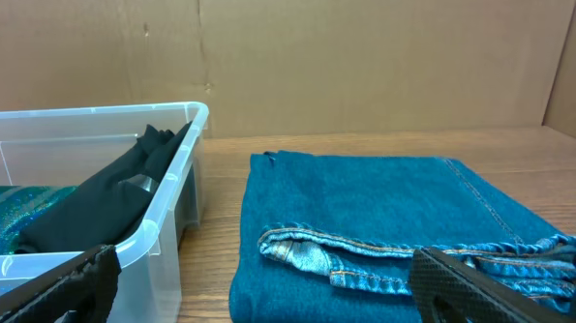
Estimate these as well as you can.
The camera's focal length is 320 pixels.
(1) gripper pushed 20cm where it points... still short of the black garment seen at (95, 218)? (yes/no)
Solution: No.
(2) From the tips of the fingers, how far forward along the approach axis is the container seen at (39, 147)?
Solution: ~31.1cm.
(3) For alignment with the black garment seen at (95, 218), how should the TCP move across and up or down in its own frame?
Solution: 15.4cm to the left, 10.5cm down.
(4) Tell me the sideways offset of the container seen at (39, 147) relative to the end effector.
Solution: 30.7cm to the left.
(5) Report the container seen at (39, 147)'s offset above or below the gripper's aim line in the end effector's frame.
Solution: 10.4cm down.
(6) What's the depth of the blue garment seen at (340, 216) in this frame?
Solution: ~32.5cm.
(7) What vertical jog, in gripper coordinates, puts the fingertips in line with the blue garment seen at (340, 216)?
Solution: 12.8cm down.
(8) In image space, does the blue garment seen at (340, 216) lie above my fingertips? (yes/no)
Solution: Yes.
